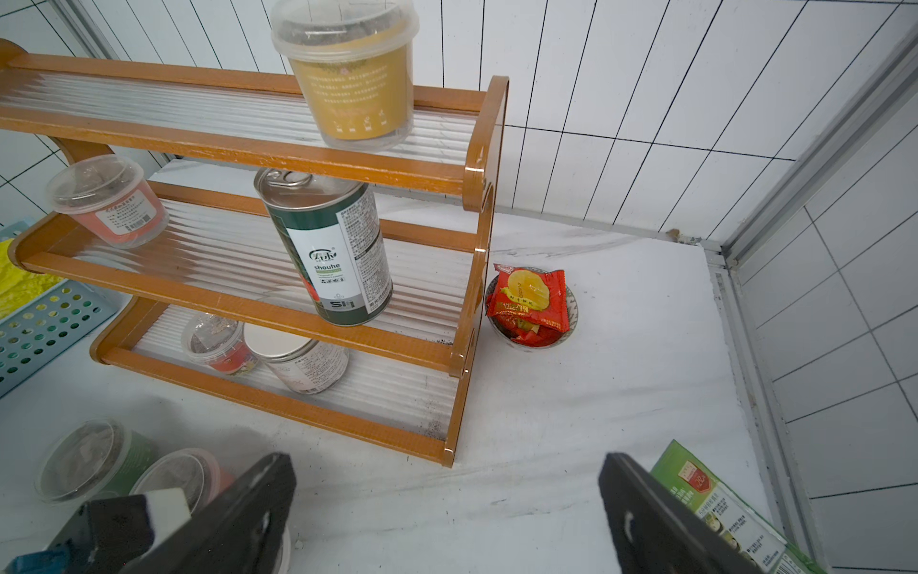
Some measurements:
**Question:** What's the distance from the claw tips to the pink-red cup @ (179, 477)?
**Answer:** 35.9 cm from the fingertips.

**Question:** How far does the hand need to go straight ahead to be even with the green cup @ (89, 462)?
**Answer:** It's 14.9 cm.

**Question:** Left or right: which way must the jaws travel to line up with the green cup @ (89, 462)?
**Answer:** It's left for the green cup @ (89, 462).

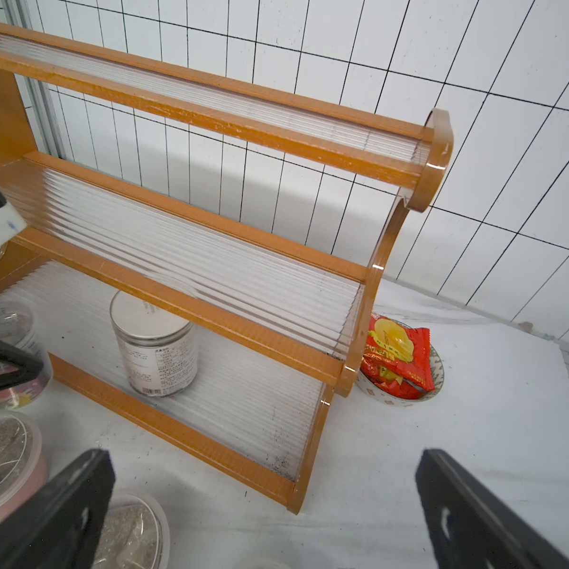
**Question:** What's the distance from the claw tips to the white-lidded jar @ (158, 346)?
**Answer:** 23.8 cm from the fingertips.

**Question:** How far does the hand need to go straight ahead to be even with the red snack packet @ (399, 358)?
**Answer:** It's 25.1 cm.

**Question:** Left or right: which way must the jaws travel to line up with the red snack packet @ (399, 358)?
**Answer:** It's right for the red snack packet @ (399, 358).

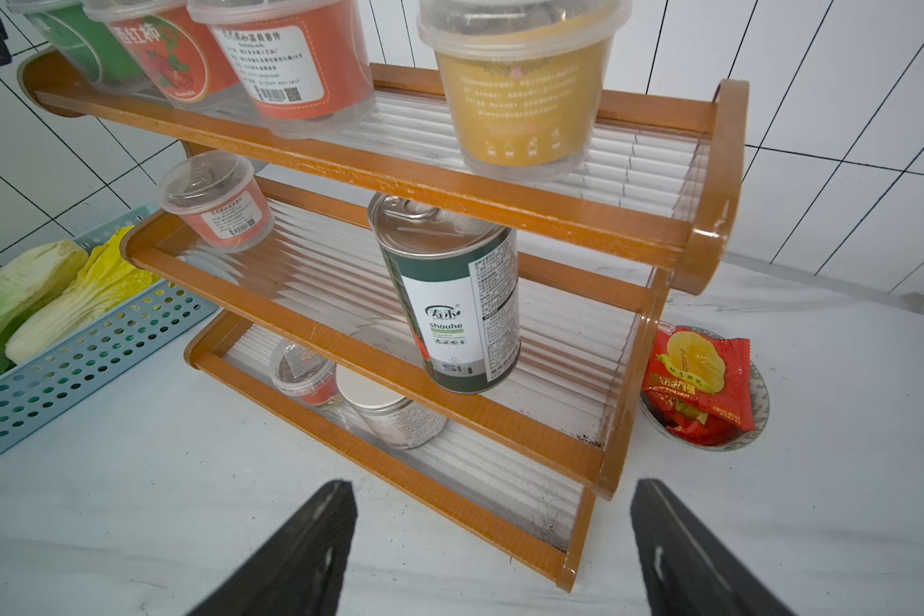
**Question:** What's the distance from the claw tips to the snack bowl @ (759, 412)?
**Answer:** 34.1 cm from the fingertips.

